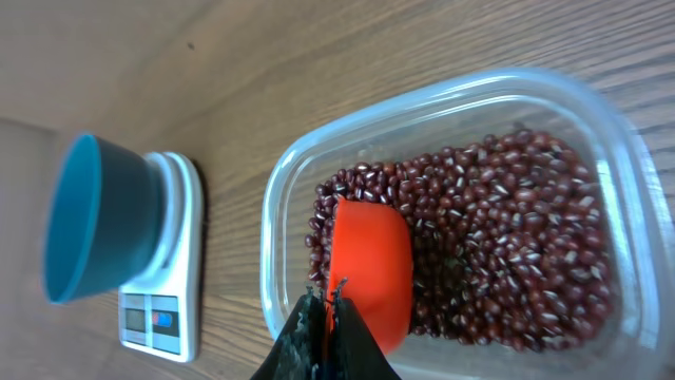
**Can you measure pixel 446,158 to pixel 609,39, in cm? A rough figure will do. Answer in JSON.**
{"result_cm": 10}

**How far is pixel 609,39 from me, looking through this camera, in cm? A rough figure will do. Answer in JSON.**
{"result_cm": 16}

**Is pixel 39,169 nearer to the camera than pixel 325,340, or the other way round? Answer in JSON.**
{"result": "pixel 325,340"}

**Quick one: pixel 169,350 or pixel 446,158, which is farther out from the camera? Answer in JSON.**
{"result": "pixel 169,350"}

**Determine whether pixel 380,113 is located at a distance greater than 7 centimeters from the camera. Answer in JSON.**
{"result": true}

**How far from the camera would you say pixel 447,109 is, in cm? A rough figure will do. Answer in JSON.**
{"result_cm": 14}

